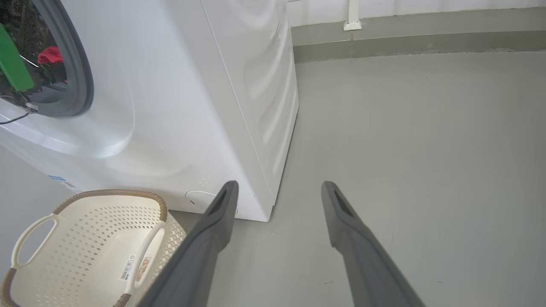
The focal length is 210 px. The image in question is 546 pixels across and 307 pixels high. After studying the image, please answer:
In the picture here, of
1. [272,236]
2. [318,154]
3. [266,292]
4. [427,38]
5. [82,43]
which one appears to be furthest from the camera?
[427,38]

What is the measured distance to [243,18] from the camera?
0.26m

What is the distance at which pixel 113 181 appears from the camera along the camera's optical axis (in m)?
0.42

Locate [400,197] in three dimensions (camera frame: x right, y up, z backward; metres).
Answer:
(0.251, -0.089, -0.399)

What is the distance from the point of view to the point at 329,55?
2.558 ft

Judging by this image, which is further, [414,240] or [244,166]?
[414,240]

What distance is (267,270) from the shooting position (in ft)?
1.20

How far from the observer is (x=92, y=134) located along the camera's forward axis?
333 millimetres

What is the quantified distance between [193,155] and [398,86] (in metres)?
0.63

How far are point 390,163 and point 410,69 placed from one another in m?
0.41

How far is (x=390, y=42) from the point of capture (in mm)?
711

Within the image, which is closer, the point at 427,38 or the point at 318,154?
the point at 318,154

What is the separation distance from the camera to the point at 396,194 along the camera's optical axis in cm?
40.5

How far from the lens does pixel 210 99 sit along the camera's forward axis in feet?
0.68

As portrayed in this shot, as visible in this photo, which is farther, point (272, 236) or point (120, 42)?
point (272, 236)

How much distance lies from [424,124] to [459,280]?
35.4cm

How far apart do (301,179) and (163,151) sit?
29.6cm

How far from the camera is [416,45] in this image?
695mm

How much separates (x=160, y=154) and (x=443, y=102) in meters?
0.68

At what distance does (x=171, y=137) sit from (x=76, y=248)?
399 millimetres

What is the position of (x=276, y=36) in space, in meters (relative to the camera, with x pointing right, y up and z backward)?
(0.009, 0.219, -0.388)

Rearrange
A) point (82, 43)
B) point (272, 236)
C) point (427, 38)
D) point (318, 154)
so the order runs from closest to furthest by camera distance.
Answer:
point (82, 43), point (272, 236), point (318, 154), point (427, 38)

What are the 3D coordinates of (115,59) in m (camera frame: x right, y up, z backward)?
(-0.149, 0.089, -0.193)
